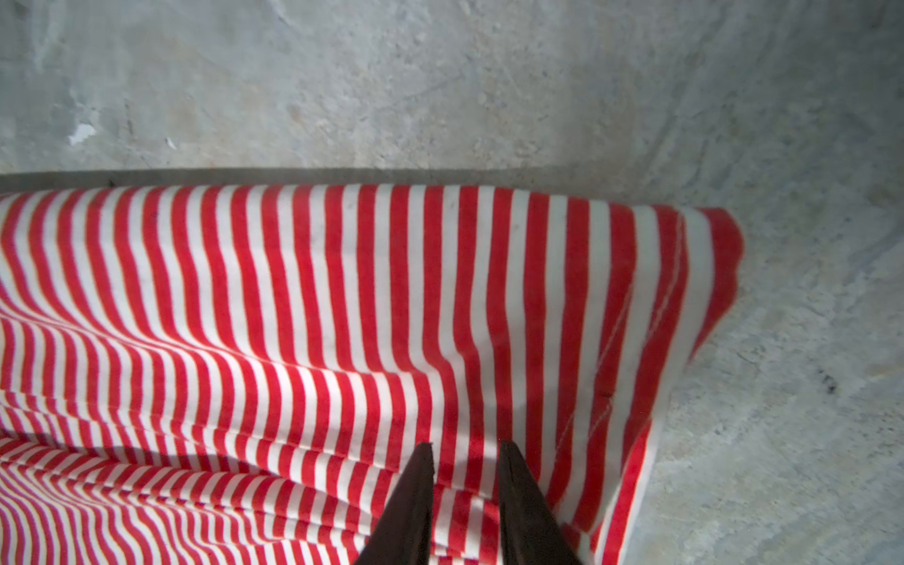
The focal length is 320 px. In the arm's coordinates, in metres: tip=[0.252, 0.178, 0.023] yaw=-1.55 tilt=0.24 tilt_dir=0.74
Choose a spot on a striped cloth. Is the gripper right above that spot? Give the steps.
Striped cloth: pixel (243, 338)
Spot straight below the gripper: (464, 436)
Gap right in the picture ≈ -0.071 m
Gap up in the picture ≈ 0.029 m
Picture right, in the arm's axes = (cos(yaw), sin(yaw)) = (cos(-1.55), sin(-1.55)) = (0.021, -1.000)
Picture up, in the arm's axes = (-sin(yaw), cos(yaw)) = (1.000, 0.021)
Move = gap right × picture right + gap up × picture up = -0.071 × (0.021, -1.000) + 0.029 × (1.000, 0.021) = (0.028, 0.072) m
Target = tip + move = (0.252, 0.178) + (0.028, 0.072) = (0.280, 0.250) m
Distance to move = √(0.028² + 0.072²) = 0.077 m
Lined up (within 0.02 m)? 0.077 ≥ 0.02, so no
